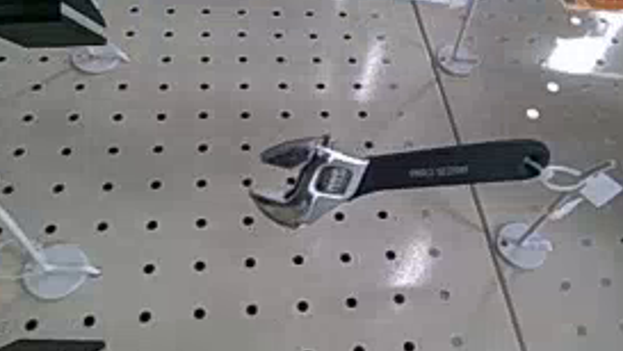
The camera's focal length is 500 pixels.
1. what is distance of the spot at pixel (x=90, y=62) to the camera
37.1 centimeters.
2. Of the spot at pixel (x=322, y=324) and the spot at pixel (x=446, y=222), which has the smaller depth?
The spot at pixel (x=322, y=324).
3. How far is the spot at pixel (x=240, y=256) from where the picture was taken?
29.5 centimeters.
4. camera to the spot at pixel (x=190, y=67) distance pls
38.1 centimeters.
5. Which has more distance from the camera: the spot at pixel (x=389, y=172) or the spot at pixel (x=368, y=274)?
The spot at pixel (x=368, y=274).
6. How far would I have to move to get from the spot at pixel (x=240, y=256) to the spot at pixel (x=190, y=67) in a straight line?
16.4 centimeters.
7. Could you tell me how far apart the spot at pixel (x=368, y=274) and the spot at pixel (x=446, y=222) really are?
6.7 centimeters.
